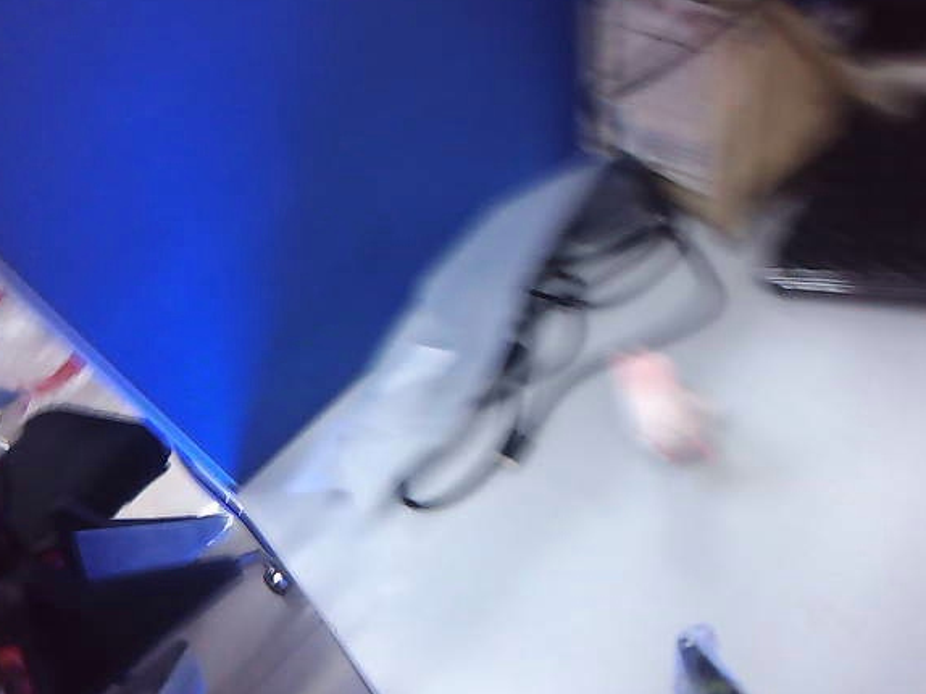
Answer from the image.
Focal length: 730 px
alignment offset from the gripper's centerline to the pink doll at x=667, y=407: 0.076 m right, 0.103 m down
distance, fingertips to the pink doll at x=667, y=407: 0.239 m
